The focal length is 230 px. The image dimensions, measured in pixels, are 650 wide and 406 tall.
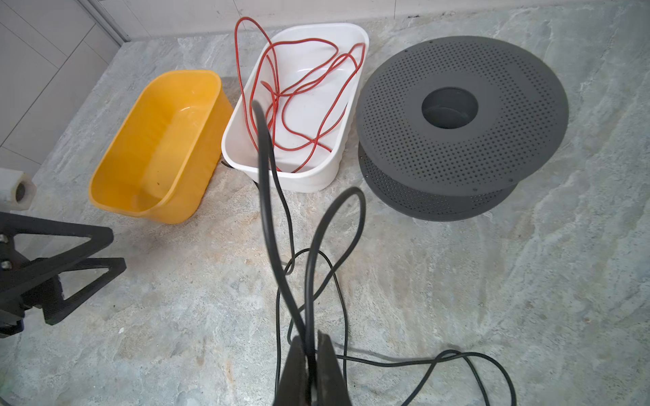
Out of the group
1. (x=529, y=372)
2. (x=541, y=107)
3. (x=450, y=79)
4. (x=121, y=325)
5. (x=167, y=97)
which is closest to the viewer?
(x=529, y=372)

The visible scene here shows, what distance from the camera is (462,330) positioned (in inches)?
9.14

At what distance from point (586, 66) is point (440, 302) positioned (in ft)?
1.14

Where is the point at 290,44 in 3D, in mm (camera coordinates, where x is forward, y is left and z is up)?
(382, 58, 237)

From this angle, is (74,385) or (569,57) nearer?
(74,385)

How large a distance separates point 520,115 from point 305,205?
0.25 meters

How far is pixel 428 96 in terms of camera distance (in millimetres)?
276

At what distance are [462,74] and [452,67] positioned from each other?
0.01 metres

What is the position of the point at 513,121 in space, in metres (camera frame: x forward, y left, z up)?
(0.238, -0.182, 0.074)

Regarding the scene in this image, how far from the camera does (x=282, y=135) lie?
37.3 cm

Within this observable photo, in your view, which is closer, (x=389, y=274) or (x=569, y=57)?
(x=389, y=274)

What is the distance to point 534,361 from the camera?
0.21m

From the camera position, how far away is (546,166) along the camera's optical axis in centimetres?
28.4

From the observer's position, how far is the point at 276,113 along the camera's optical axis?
1.242 feet

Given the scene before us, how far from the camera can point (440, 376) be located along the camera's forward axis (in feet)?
0.72

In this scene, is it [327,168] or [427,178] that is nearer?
[427,178]

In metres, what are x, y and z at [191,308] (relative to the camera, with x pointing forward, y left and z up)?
(0.290, 0.180, -0.132)

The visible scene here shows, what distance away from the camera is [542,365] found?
212 millimetres

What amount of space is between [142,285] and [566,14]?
28.07 inches

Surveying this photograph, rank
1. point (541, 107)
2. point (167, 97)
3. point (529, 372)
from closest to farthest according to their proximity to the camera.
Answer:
1. point (529, 372)
2. point (541, 107)
3. point (167, 97)

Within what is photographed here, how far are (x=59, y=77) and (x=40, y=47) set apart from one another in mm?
57

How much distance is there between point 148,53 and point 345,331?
2.425ft

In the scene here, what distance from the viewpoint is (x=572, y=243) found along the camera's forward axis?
0.813 feet
